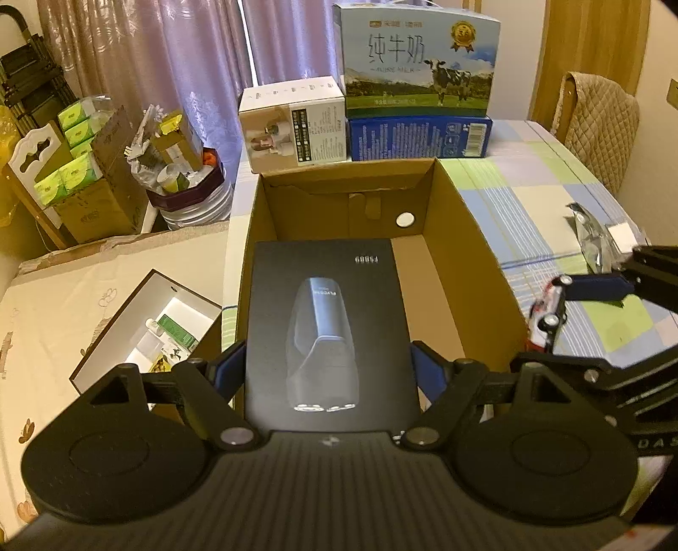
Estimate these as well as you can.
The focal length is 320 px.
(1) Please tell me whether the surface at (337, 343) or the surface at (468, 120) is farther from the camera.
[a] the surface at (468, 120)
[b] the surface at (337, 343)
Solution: a
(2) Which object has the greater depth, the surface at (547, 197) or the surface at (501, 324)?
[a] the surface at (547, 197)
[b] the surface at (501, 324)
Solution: a
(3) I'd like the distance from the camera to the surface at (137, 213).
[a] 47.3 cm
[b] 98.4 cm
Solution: b
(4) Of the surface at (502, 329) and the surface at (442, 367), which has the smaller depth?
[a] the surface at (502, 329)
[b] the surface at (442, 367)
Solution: b
